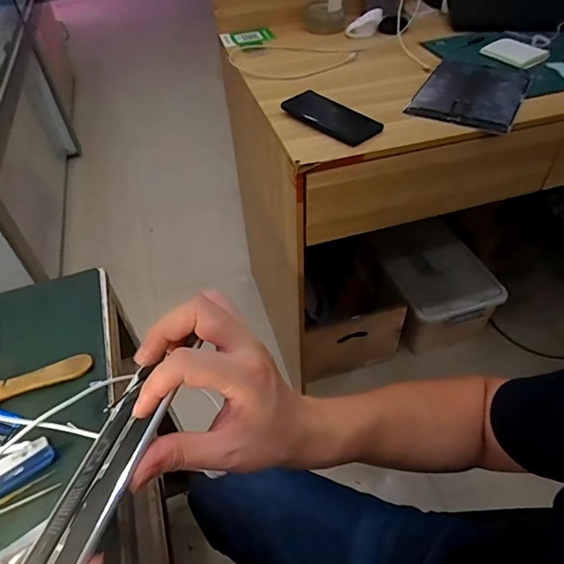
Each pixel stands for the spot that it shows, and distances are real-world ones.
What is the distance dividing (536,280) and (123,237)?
157.2 cm

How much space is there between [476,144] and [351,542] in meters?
0.590

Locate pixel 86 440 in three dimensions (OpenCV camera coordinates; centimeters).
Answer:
(-17.2, 13.9, 37.9)

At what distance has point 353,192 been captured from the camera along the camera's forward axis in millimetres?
676

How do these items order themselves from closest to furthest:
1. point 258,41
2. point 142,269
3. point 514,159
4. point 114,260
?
1. point 514,159
2. point 258,41
3. point 142,269
4. point 114,260

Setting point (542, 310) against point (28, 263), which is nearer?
point (28, 263)

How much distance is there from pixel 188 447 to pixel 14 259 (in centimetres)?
109.6

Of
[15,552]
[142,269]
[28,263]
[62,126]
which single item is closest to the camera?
[15,552]

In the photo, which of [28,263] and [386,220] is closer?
[386,220]

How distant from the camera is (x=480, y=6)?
951mm

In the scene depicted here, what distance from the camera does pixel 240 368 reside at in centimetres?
25.9

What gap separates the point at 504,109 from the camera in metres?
0.699

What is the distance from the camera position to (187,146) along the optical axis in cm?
184.3

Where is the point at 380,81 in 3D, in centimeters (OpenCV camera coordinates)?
(17.7, -36.1, 77.9)

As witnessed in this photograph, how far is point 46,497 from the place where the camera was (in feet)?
1.157

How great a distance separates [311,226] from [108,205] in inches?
57.53

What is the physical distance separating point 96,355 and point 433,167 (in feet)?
1.794

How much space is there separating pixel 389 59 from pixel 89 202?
143.2cm

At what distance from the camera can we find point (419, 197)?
0.719 meters

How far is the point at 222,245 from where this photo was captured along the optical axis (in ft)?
4.803

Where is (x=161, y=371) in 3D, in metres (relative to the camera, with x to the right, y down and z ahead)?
(-0.069, 0.052, 0.249)

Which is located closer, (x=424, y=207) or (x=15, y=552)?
(x=15, y=552)

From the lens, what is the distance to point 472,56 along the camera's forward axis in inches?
32.78
